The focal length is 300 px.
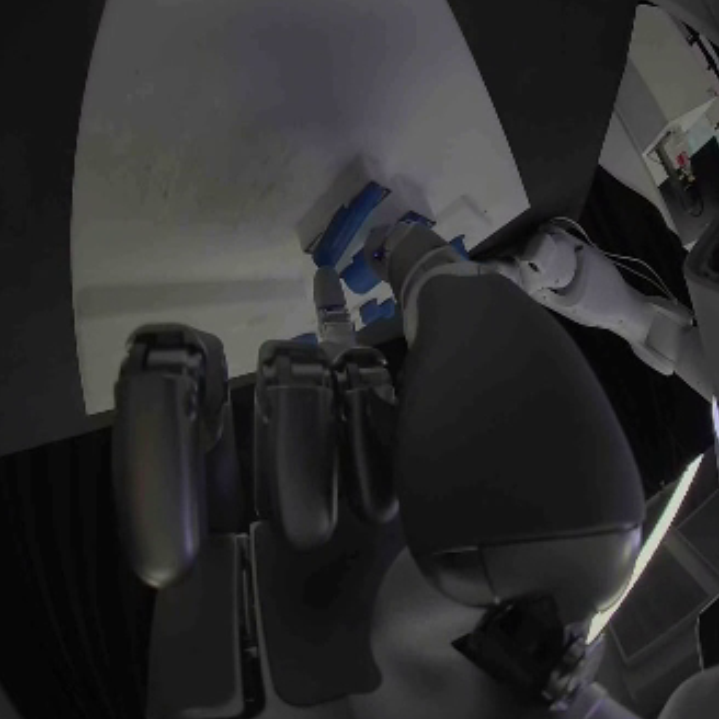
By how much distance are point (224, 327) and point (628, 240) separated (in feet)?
4.729

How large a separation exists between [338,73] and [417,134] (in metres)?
0.057

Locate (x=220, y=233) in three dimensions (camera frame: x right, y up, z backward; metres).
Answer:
(-0.069, 0.047, -0.131)

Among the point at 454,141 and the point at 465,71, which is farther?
the point at 454,141

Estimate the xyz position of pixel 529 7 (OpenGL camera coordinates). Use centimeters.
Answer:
(6.6, 11.5, -7.1)

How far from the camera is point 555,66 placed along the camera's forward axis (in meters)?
0.103

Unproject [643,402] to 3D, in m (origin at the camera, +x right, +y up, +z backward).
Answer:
(1.222, -0.197, -0.908)

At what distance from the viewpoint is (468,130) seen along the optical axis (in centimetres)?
13.4

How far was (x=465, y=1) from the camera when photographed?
67mm

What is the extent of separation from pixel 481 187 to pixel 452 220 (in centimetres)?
3.7

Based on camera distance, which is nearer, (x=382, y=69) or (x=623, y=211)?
(x=382, y=69)

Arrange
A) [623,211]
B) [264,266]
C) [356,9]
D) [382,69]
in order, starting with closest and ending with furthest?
[356,9]
[382,69]
[264,266]
[623,211]

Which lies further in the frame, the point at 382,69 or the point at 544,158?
the point at 544,158

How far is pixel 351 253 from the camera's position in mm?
179

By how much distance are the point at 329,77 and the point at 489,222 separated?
0.255 m

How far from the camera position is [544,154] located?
0.625 ft

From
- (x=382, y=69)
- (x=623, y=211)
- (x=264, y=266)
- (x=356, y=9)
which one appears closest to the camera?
(x=356, y=9)

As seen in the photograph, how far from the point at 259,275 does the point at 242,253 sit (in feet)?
0.091

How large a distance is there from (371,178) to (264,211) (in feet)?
0.187

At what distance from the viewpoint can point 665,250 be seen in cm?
77.7

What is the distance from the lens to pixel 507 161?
0.588ft

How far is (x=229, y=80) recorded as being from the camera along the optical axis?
7.0 centimetres

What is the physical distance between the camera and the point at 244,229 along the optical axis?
13.7 cm
